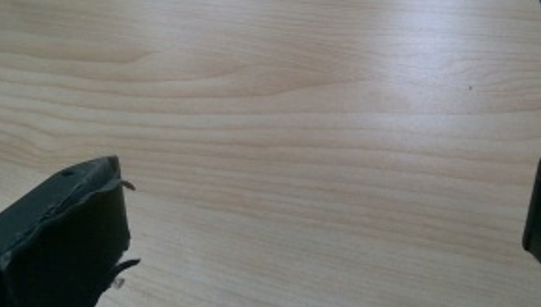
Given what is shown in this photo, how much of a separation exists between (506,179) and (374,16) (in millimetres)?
123

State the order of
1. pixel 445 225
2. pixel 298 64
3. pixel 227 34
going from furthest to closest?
pixel 227 34 > pixel 298 64 > pixel 445 225

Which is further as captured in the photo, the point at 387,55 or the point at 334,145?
the point at 387,55

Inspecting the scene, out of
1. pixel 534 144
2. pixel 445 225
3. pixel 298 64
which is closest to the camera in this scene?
pixel 445 225

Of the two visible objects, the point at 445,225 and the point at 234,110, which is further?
the point at 234,110

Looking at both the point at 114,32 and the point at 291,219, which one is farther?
the point at 114,32

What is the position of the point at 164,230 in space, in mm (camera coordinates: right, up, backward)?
(-35, -26, -139)

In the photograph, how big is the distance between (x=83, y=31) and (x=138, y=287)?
0.537 ft

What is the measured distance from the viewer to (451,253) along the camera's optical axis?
0.126 metres

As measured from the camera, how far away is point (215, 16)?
23.5 cm

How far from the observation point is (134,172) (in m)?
0.158

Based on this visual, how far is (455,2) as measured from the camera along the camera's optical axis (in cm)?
23.1

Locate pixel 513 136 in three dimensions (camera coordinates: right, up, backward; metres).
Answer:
(0.096, 0.007, -0.157)

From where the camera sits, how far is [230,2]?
0.803 feet

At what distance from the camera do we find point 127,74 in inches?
7.91

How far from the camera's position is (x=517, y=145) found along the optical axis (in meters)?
0.153

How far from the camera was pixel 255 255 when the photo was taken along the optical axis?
131 millimetres

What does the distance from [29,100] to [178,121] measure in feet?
0.242

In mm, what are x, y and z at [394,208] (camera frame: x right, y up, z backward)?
(43, -19, -138)

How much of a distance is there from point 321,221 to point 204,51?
0.117 m

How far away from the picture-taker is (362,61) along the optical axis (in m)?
0.197

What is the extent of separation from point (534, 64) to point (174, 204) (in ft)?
0.575

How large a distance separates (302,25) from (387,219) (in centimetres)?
12.9
